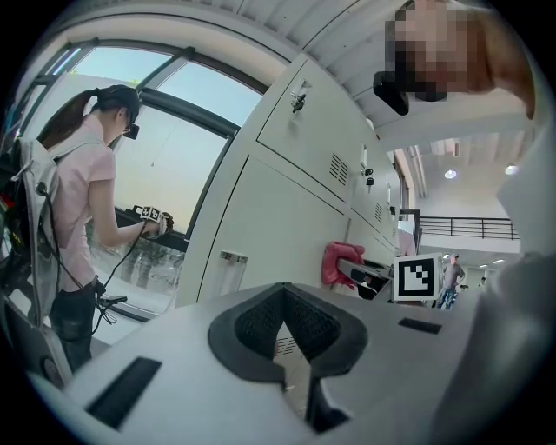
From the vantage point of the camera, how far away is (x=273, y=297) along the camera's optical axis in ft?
0.29

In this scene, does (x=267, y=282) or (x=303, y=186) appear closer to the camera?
(x=267, y=282)

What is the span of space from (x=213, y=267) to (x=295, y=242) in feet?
0.47

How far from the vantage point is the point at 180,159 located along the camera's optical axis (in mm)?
682

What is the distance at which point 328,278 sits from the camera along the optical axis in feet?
0.86

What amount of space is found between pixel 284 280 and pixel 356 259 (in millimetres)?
157

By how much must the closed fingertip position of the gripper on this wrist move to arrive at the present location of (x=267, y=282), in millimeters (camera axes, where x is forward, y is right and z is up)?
(100, -29, -51)

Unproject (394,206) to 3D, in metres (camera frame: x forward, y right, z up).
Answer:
(0.598, 0.647, 0.079)

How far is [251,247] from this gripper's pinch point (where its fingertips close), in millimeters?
101

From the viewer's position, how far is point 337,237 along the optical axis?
0.30m

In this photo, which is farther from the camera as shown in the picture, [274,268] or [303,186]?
[303,186]

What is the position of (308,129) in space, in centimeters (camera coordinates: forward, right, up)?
(25.4, 6.5, 20.3)

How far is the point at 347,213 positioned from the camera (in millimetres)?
324

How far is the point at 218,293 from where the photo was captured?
169 millimetres

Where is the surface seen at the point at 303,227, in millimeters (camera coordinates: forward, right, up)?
(247, 46, -13)

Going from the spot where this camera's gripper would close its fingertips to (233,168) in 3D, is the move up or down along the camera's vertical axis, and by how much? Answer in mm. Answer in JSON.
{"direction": "up", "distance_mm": 130}

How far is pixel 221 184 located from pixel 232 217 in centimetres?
4.9

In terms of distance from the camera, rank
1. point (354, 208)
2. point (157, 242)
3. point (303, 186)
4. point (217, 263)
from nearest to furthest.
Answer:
point (217, 263)
point (303, 186)
point (354, 208)
point (157, 242)

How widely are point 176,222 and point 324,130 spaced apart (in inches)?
35.27

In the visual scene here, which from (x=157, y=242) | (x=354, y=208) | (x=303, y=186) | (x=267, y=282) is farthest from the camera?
(x=157, y=242)

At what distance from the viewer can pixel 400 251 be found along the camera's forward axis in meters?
1.04

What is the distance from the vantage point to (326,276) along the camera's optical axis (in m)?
0.27

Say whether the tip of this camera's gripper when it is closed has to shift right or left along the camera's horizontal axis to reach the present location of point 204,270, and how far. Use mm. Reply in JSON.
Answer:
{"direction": "left", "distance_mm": 112}

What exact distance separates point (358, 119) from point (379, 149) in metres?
0.20

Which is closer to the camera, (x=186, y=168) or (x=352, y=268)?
(x=352, y=268)

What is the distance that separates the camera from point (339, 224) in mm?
306

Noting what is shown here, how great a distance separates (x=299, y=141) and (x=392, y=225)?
0.67 m
